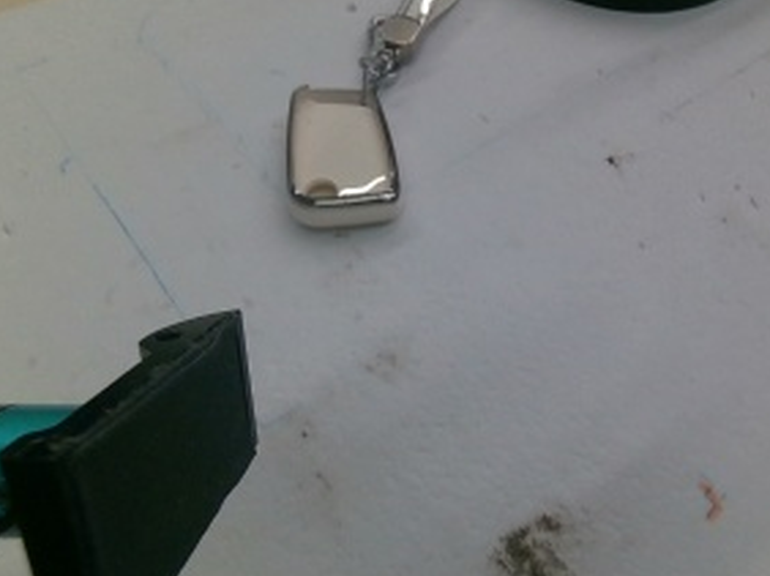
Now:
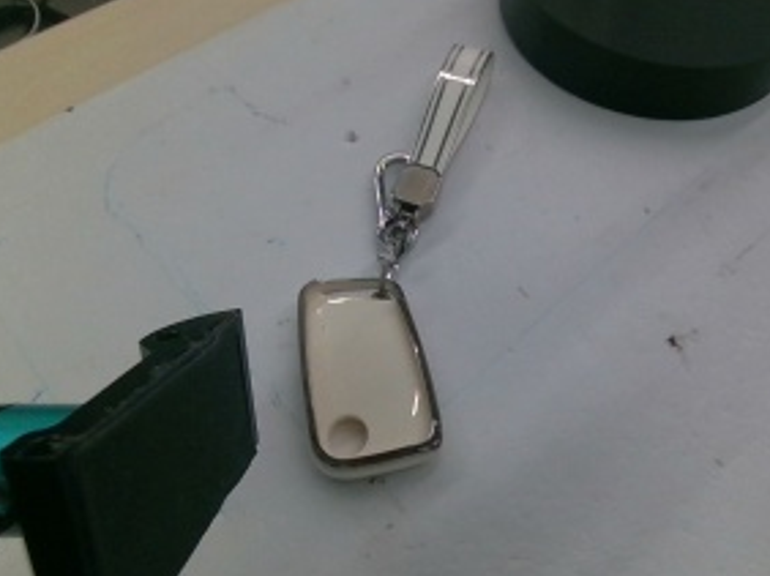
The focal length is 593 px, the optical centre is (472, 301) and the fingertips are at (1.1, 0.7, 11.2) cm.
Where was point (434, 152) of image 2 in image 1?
[418, 9]
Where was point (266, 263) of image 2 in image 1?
[267, 85]
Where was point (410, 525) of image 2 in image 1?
[366, 267]
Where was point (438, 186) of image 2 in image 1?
[418, 33]
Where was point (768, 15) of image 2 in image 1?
out of view
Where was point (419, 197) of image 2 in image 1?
[400, 38]
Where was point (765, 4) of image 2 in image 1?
out of view
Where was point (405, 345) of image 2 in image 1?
[378, 141]
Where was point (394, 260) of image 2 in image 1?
[376, 78]
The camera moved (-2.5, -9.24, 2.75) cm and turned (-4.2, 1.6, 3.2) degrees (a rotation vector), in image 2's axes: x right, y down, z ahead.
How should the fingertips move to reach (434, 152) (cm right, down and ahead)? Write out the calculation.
Same point in image 1: (418, 9)
Lens distortion: small
Corrected for the turn = (418, 9) rotated by (4.2, -1.6, -3.2) degrees = (381, -44)
Parallax in y = -44 − 152 = -196 px
Pixels from centre = -44 − 301 = -345 px
Depth = (focal length × move down − pixels from centre × move ahead) / parallax = (593 × (-9.24) − (-345) × 2.75) / (-196) = (-5479.32 − (-948.75)) / (-196) = -4530.57 / (-196) = 23.1 cm
Right of the camera = (x − centre x) × depth / focal length = (434 − 472) × 23.1 / 593 = -1.5 cm
Down from the camera = (y − centre y) × depth / focal length = (152 − 301) × 23.1 / 593 = -5.8 cm
Offset = (right, down, depth) − fingertips = (-1.5, -5.8, 23.1) − (1.1, 0.7, 11.2) = (-2.6, -6.5, 11.9) cm
Between the fingers? no
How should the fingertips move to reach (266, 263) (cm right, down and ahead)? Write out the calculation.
Same point in image 1: (267, 85)
Lens distortion: small
Corrected for the turn = (267, 85) rotated by (4.2, -1.6, -3.2) degrees = (228, 45)
Parallax in y = 45 − 263 = -218 px
Pixels from centre = 45 − 301 = -256 px
Depth = (focal length × move down − pixels from centre × move ahead) / parallax = (593 × (-9.24) − (-256) × 2.75) / (-218) = (-5479.32 − (-704)) / (-218) = -4775.32 / (-218) = 21.9 cm
Right of the camera = (x − centre x) × depth / focal length = (266 − 472) × 21.9 / 593 = -7.6 cm
Down from the camera = (y − centre y) × depth / focal length = (263 − 301) × 21.9 / 593 = -1.4 cm
Offset = (right, down, depth) − fingertips = (-7.6, -1.4, 21.9) − (1.1, 0.7, 11.2) = (-8.7, -2.1, 10.7) cm
Between the fingers? no
